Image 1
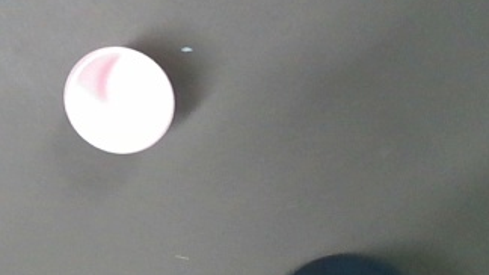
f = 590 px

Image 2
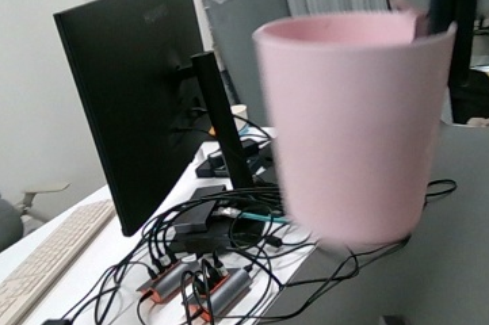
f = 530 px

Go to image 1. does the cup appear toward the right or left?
left
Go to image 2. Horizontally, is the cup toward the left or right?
right
